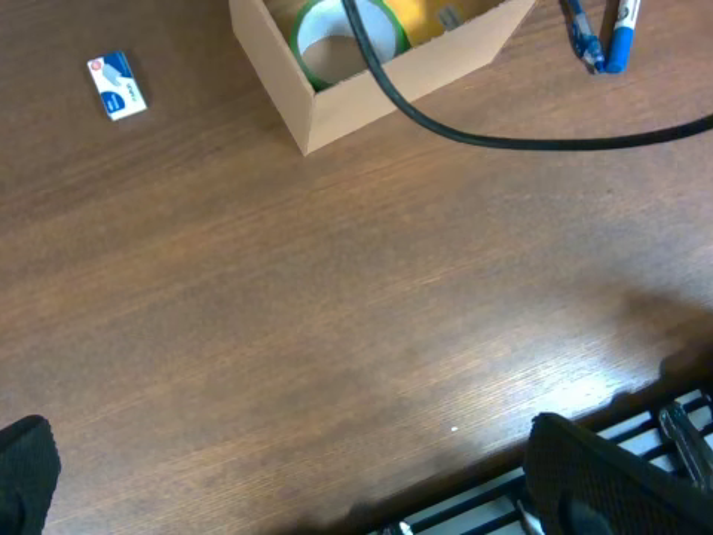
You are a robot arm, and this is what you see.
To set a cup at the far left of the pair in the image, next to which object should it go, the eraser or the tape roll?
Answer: The eraser
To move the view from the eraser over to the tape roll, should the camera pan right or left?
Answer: Right
